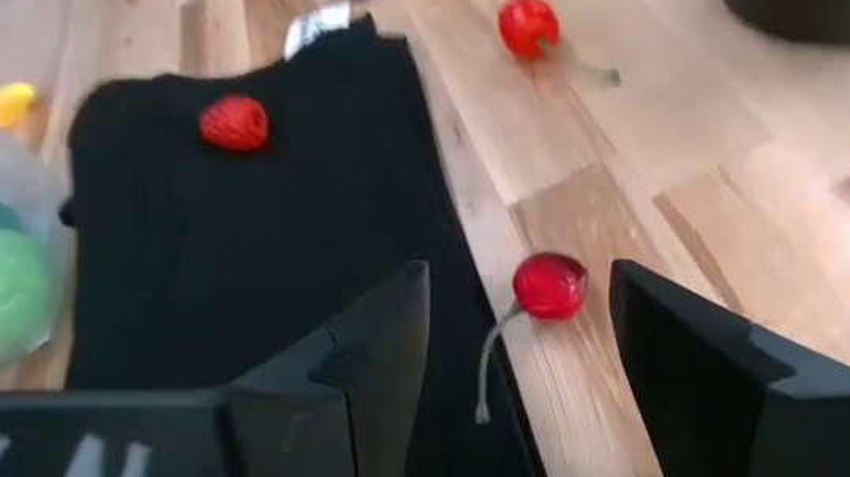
Query: To switch this shot from landscape to portrait, suppose you rotate it a quarter turn to the left, counterclockwise. Would the cherry seen at <550, 277> then sit below or above the red berry seen at <234, 119>? Answer in JSON.
Result: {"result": "above"}
Query: If a push sent the cherry seen at <550, 277> sliding away from the red berry seen at <234, 119>, which direction would it head from the camera's viewpoint, right or left? Answer in JSON.
Result: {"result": "right"}
Query: To make the red berry seen at <234, 119> as far from the camera as the cherry seen at <550, 277>, which way would the red berry seen at <234, 119> need to move, toward the camera or away from the camera? Answer in JSON.
Result: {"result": "toward the camera"}
Query: If you cut the picture in two and binned the half without the part of the black cloth seen at <234, 242>, which half, left or right, did you bin? Answer in JSON.
Result: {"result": "right"}
